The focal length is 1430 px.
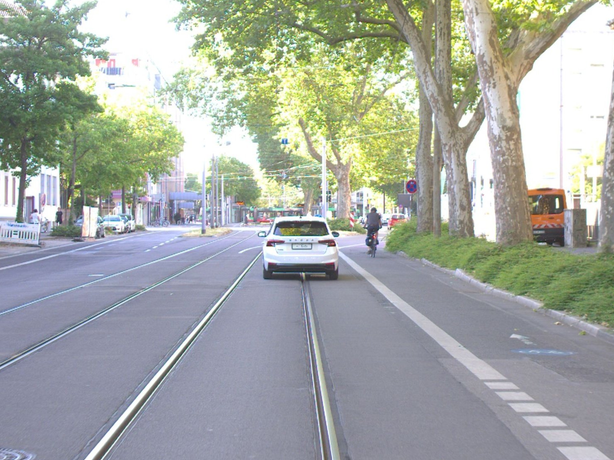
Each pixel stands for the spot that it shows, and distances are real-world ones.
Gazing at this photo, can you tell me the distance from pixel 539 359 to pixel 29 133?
55059mm

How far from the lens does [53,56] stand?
2667 inches

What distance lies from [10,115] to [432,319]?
1933 inches

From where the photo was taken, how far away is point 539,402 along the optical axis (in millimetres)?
11643

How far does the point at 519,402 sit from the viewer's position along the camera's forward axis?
11.6 m

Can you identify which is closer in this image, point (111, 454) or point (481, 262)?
point (111, 454)

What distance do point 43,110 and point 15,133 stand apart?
3.51 metres

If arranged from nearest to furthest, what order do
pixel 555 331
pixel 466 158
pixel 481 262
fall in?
pixel 555 331 < pixel 481 262 < pixel 466 158

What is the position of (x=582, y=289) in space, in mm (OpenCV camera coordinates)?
(4112, 875, 21293)

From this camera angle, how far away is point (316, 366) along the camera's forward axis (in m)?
14.1

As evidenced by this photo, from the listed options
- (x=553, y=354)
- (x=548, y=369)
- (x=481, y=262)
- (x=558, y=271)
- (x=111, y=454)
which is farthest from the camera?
(x=481, y=262)

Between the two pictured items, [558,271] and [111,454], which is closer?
[111,454]

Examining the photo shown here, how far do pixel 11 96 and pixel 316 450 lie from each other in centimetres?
5990

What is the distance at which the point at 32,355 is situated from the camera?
15.2 metres

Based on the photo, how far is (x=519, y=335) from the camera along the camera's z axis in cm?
1853

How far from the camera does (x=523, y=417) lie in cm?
1074

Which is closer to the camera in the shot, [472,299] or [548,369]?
[548,369]

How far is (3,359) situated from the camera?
14.7 metres

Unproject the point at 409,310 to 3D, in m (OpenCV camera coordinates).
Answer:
(1.62, 1.26, 22.44)

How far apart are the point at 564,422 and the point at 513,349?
6.09 meters

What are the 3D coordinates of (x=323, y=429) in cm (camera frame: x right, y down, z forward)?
(12, 140, 1007)

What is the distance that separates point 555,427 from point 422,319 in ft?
34.2

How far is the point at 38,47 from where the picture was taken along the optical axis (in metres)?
70.2
